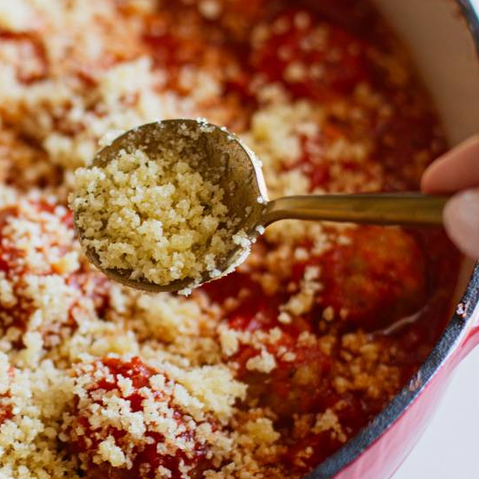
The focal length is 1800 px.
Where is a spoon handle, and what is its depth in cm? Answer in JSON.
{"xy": [360, 208], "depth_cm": 34.9}
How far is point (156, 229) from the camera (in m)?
0.391
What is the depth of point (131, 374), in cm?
38.8
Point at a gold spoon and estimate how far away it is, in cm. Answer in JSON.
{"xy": [249, 194], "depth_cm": 39.2}
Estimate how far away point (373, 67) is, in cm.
46.3
